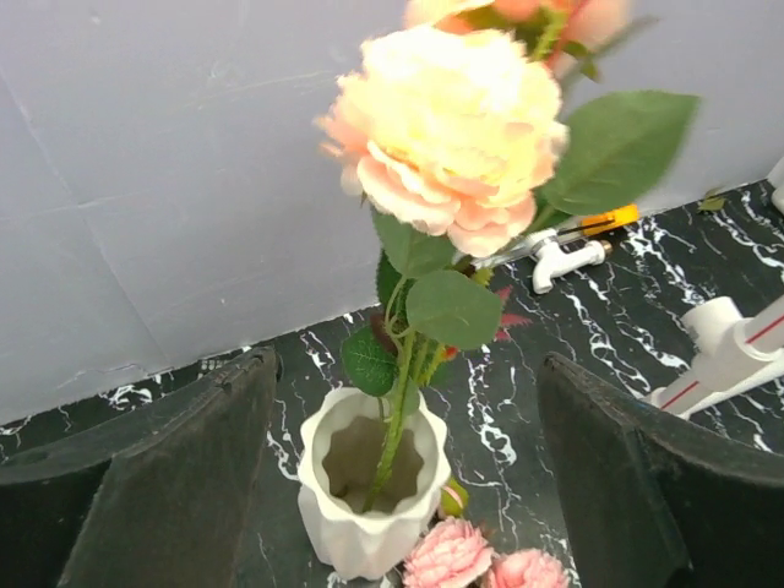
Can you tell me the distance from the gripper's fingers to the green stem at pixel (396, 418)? 10.7 centimeters
